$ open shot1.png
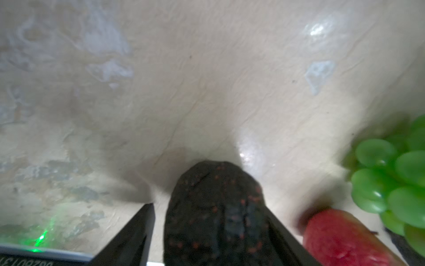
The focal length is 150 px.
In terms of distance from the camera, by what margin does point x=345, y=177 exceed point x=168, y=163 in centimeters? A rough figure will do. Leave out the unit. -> 2
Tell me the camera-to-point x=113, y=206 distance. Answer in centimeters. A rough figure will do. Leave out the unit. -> 10
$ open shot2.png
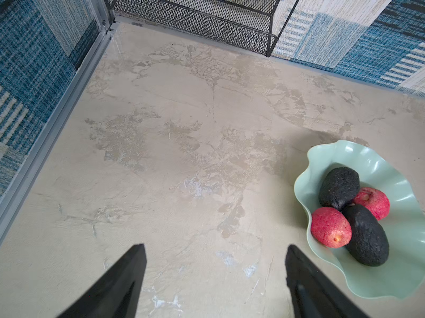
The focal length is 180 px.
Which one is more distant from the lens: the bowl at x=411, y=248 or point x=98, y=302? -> bowl at x=411, y=248
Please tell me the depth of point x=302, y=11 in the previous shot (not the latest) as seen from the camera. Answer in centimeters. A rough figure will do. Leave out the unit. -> 7
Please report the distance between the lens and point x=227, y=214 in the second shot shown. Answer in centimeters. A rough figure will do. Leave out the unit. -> 31
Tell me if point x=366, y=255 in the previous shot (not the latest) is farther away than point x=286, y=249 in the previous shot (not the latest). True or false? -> True.
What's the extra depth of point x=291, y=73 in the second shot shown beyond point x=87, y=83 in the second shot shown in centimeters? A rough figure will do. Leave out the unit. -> 10
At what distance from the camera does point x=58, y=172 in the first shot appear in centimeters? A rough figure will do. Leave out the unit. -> 9
